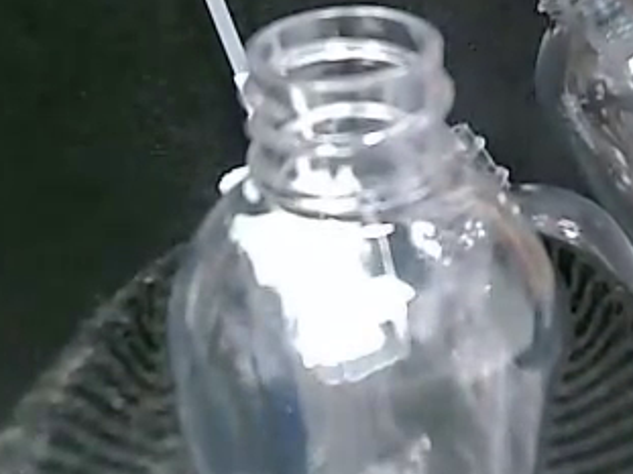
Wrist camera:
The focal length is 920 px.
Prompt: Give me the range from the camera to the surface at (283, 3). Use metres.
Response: About 0.181 m.

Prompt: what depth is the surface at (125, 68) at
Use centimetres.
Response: 18.3 cm or so.

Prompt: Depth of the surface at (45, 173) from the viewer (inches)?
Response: It's 7.4 in away.

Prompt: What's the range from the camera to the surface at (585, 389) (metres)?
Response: The camera is 0.100 m from the surface at (585, 389).

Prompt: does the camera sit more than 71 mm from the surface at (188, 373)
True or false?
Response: true

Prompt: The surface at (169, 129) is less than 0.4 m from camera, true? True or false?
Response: true

